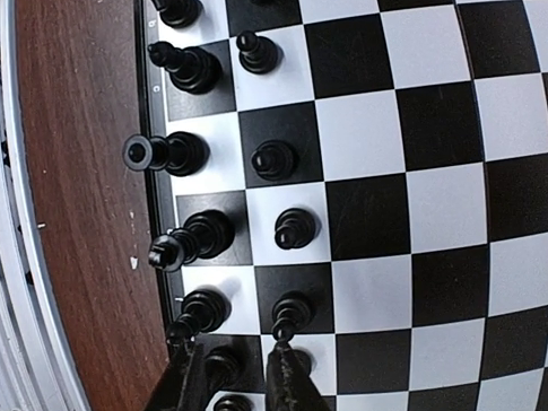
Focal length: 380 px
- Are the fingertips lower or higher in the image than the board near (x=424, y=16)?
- In the image, the fingertips appear lower than the board near (x=424, y=16).
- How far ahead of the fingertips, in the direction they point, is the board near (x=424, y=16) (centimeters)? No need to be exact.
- 8 centimeters in the pointing direction.
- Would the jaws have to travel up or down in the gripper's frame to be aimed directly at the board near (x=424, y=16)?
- The gripper should go up.
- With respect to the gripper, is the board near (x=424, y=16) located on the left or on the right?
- I'd say right.
